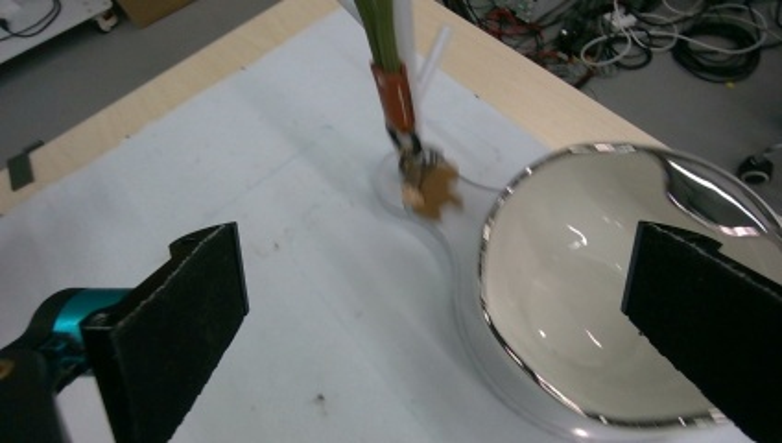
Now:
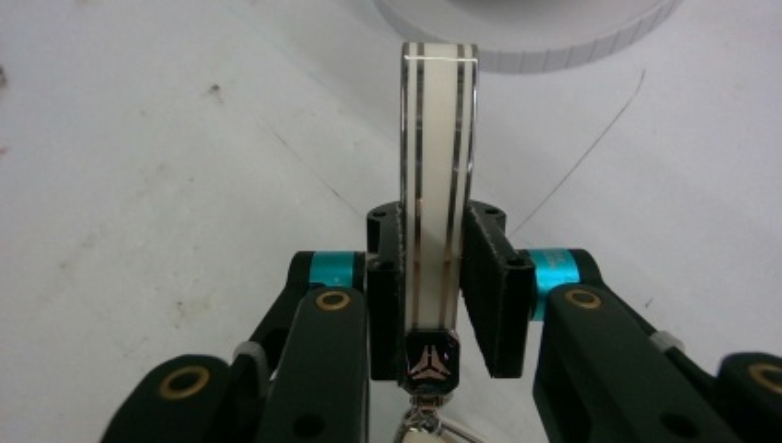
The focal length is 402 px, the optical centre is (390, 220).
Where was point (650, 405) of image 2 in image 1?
on the gripper
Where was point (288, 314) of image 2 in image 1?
on the gripper
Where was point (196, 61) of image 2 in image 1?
[304, 365]
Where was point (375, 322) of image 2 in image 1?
on the gripper
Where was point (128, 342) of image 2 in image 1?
out of view
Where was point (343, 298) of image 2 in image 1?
on the gripper
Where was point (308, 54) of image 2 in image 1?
[404, 383]
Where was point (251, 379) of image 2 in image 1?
on the gripper
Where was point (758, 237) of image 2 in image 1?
out of view
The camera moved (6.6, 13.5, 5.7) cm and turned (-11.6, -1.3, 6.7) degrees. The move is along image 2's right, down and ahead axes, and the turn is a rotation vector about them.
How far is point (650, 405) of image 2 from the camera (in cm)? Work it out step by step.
Same point in image 1: it moves with the camera, so can't triangulate
Estimated depth ≈ 4.7 cm
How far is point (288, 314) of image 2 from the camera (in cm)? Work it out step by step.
Same point in image 1: it moves with the camera, so can't triangulate
Estimated depth ≈ 7.6 cm
